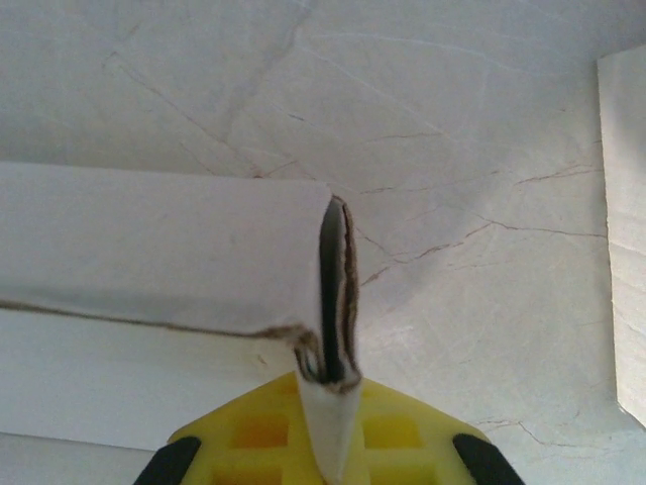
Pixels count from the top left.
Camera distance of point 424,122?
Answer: About 5.1 inches
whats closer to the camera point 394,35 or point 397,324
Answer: Point 394,35
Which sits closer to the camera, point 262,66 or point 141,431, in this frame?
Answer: Point 262,66
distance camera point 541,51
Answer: About 4.9 inches
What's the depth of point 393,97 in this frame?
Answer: About 5.0 inches
